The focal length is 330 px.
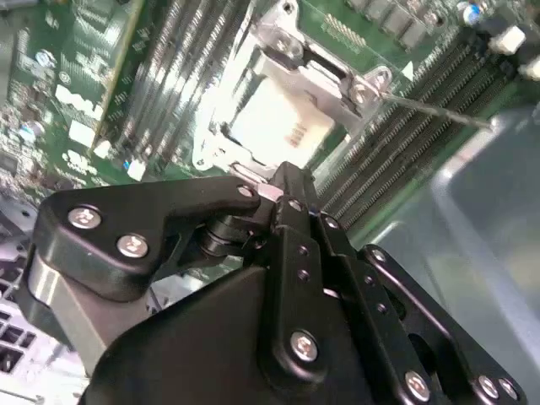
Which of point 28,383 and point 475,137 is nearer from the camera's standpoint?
point 475,137

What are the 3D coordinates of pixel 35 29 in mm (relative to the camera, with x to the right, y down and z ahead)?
(-118, -86, 166)

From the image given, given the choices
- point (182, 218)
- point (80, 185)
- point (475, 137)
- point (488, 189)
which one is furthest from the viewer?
point (80, 185)

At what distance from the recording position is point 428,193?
0.19 meters

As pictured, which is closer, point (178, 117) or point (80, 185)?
point (178, 117)

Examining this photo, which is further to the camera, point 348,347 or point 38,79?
point 38,79

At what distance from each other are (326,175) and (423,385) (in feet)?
0.48

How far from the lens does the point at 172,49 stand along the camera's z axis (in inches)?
6.50

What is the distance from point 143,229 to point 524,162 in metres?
0.16

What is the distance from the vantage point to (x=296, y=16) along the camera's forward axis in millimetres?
150

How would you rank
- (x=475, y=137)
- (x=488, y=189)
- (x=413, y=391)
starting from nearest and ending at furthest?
1. (x=413, y=391)
2. (x=488, y=189)
3. (x=475, y=137)

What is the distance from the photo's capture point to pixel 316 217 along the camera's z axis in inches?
5.05

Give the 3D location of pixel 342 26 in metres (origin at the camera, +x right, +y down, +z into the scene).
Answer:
(0.034, -0.080, 0.153)

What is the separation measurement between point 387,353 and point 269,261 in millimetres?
37

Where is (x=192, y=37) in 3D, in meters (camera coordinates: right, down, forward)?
(-0.037, -0.079, 0.161)

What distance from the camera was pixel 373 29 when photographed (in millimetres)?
154

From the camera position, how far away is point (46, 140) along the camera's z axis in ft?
0.68

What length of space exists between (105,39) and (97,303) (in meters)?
0.15

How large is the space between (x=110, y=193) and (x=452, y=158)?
177 mm

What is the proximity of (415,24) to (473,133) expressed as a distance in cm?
6.8

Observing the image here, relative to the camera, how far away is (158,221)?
0.260 ft

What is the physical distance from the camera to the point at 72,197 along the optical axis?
72mm

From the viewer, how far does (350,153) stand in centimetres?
19.3
